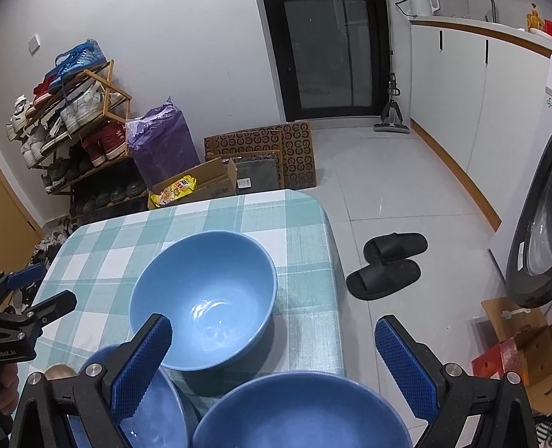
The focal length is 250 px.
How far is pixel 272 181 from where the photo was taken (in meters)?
1.102

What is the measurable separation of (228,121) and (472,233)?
120.5cm

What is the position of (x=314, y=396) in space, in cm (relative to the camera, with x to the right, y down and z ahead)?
(3.2, 14.0, 16.7)

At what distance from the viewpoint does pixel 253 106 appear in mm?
1017

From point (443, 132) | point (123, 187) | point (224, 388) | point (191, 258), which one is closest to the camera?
point (224, 388)

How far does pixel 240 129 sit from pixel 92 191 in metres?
0.873

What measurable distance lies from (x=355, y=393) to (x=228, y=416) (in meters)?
0.103

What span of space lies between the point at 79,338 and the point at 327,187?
1.144 m

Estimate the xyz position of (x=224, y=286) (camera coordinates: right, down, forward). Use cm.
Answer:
(-6.8, 8.2, 31.7)

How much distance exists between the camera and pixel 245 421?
0.528ft

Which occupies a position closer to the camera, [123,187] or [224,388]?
[224,388]

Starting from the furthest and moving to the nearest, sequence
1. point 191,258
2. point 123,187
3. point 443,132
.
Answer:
point 443,132
point 123,187
point 191,258

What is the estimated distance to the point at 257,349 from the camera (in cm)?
26.3

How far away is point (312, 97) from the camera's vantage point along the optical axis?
5.213 ft

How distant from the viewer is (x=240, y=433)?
157mm

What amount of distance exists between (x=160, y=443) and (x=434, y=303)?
837 mm

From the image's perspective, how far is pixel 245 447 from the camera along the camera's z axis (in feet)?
0.506

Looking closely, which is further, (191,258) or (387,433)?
(191,258)

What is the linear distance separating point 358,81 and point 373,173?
768mm

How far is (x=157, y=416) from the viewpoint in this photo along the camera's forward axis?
0.191 metres

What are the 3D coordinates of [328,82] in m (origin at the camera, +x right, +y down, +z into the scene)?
(0.359, -0.990, 1.496)

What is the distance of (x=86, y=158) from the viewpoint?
890 mm

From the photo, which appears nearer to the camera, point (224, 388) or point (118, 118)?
point (224, 388)
